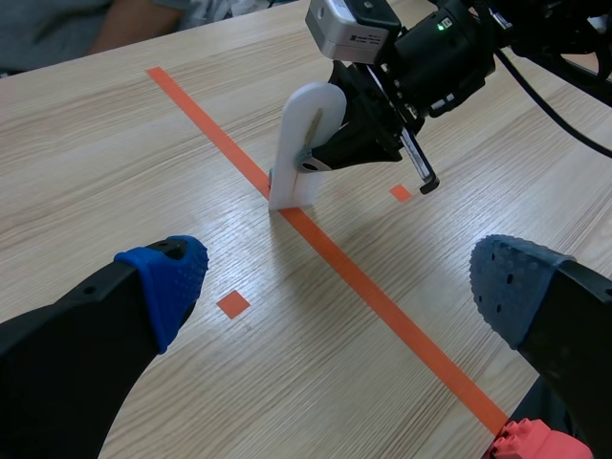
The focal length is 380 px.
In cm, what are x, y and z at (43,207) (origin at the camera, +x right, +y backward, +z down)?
(-24.2, -33.8, -2.8)

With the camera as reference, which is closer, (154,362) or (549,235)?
(154,362)

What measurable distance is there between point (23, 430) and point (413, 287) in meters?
0.315

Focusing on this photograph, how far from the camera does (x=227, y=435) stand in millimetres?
257

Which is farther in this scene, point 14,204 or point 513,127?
point 513,127

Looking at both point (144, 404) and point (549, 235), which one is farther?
point (549, 235)

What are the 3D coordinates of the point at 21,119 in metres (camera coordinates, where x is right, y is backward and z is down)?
(-0.304, -0.392, -0.126)

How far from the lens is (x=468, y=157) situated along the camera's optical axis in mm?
452

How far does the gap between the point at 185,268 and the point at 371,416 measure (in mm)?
227

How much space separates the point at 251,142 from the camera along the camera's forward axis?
1.375 feet

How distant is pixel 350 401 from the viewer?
0.920ft

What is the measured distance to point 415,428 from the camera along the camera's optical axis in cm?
27.5

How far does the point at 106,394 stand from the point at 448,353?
0.945ft

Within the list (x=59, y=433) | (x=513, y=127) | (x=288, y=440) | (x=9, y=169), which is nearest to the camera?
(x=59, y=433)

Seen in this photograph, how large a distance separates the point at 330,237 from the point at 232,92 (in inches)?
9.28

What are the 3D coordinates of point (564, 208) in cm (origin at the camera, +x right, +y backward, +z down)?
(29.1, -42.4, -3.3)

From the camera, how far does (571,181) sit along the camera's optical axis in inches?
17.79

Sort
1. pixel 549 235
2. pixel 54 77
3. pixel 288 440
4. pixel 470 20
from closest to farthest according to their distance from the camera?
pixel 470 20
pixel 288 440
pixel 549 235
pixel 54 77

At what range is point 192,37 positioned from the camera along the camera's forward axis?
51.5cm

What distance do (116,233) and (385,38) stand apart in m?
0.271

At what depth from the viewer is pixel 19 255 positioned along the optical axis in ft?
1.017

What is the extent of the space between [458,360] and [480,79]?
217 mm

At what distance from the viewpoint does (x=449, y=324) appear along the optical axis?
32.6cm
